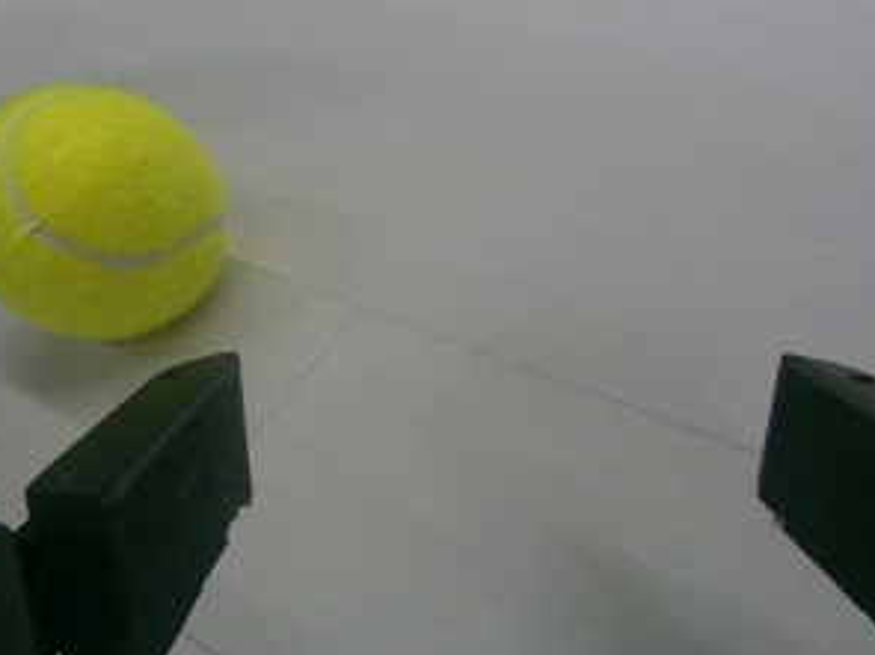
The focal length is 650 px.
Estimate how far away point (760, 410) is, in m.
0.15
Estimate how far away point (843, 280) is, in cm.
17.6
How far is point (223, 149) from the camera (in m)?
0.26
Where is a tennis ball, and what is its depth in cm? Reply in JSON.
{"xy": [84, 188], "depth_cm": 14.9}
